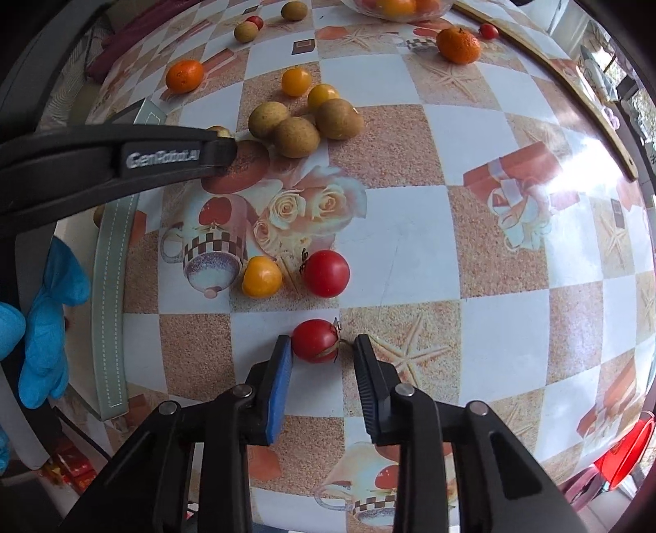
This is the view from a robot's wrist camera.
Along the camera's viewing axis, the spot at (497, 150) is 0.118 m out.
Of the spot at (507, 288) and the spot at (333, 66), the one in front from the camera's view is the spot at (507, 288).
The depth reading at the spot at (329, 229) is 0.136 m.
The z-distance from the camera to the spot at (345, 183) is 0.136 m.
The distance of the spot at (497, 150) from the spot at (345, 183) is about 0.106 m.
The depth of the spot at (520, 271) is 0.113 m.
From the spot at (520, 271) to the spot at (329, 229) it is 0.115 m.
